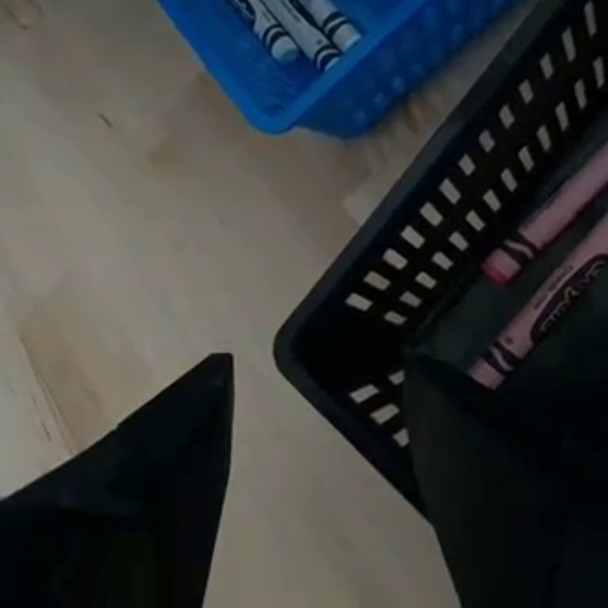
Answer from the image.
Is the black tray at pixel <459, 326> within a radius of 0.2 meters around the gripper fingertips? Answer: Yes
